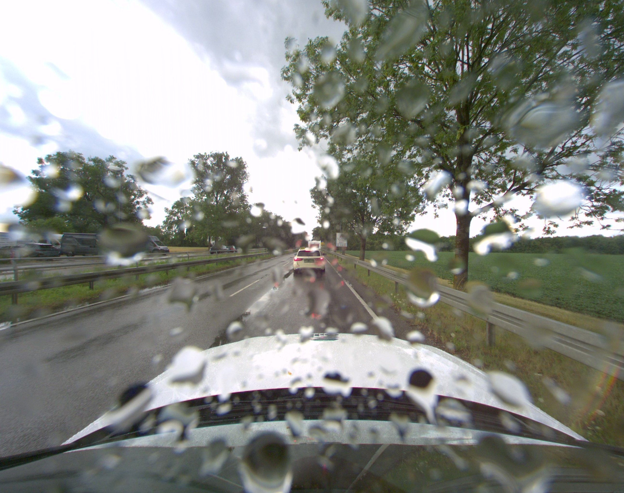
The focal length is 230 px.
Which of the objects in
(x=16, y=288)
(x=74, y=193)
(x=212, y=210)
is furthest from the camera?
(x=212, y=210)

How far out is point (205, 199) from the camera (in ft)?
170

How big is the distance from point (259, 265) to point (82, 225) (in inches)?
1568

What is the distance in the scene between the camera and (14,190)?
1830 cm

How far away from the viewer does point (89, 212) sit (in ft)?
72.6

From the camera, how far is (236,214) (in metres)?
66.2

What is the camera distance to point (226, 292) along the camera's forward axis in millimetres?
8046

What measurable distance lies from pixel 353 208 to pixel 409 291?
55.5ft

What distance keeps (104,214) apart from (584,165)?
33621mm

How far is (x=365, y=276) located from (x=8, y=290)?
1091cm

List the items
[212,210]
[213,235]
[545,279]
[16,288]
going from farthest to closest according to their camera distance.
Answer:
[212,210]
[213,235]
[545,279]
[16,288]

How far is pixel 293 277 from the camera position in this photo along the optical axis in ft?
39.8

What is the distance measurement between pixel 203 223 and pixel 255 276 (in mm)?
41669

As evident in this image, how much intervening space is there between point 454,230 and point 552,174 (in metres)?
4.16

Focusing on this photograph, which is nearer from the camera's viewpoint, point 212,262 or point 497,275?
point 212,262

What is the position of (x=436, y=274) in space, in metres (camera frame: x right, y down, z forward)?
(11.61, 2.81, 22.51)

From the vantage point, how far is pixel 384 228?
23635mm

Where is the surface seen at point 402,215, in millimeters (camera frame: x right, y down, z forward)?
(9426, -3158, 25455)

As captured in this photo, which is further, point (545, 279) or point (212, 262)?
point (545, 279)

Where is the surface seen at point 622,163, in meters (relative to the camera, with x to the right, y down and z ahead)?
(9.40, -2.47, 7.17)

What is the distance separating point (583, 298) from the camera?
1144cm

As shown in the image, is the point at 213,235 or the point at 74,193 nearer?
the point at 74,193

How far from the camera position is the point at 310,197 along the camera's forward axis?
29.3m
